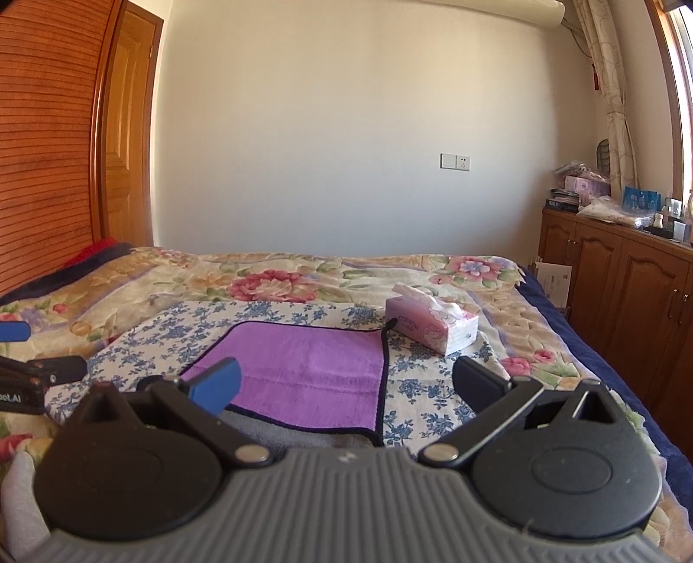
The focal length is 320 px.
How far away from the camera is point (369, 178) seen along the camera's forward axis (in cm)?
173.3

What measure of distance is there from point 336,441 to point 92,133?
1.231 meters

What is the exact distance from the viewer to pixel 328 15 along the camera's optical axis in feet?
4.660

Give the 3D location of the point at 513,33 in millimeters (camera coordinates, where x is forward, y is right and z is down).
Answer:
(1320, 1028, -1551)

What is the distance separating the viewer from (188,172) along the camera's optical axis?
1807 millimetres

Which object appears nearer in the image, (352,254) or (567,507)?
(567,507)

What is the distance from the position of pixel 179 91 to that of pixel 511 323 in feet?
7.343

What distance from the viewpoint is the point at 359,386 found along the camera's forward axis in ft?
1.362

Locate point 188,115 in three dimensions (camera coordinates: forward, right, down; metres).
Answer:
(1.681, -1.028, -1.087)

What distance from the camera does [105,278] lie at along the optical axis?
2.460 ft

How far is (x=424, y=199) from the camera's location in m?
1.739

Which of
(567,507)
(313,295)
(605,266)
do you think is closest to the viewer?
(567,507)

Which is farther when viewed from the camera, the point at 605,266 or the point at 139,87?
the point at 139,87

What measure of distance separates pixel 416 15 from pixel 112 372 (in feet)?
7.020

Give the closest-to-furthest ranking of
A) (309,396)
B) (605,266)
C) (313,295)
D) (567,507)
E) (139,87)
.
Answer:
(567,507)
(309,396)
(313,295)
(605,266)
(139,87)

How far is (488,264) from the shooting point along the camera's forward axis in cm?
102.5

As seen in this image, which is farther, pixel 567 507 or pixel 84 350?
pixel 84 350

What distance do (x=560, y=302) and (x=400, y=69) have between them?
1.540 meters

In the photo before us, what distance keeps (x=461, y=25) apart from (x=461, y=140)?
773 mm

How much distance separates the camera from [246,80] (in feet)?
5.226

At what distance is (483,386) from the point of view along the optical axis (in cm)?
10.0

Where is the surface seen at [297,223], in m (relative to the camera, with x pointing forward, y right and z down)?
(1.851, -0.293, -0.355)

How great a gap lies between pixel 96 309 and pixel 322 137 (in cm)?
147.1
